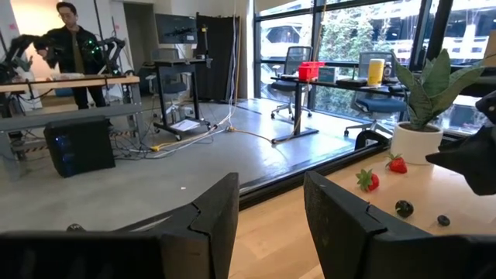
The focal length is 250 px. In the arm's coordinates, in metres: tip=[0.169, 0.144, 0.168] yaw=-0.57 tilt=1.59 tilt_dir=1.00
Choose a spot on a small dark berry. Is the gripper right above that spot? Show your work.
Small dark berry: pixel (404, 205)
Spot straight below the gripper: below the image
Error right in the image ≈ 0.230 m
Error up in the image ≈ 0.239 m
Image right, in the arm's axes = (cos(yaw), sin(yaw)) = (cos(-0.57), sin(-0.57)) = (0.842, -0.540)
Image up, in the arm's axes = (-sin(yaw), cos(yaw)) = (0.540, 0.842)
Move = error right * image right + error up * image up = 0.230 * (0.842, -0.540) + 0.239 * (0.540, 0.842) = (0.323, 0.077) m
New position = tip + move = (0.169, 0.144) + (0.323, 0.077) = (0.492, 0.221) m
Length of the move = sqrt(0.323^2 + 0.077^2) = 0.332 m
Lined up (within 0.02 m)? 0.332 >= 0.02, so no
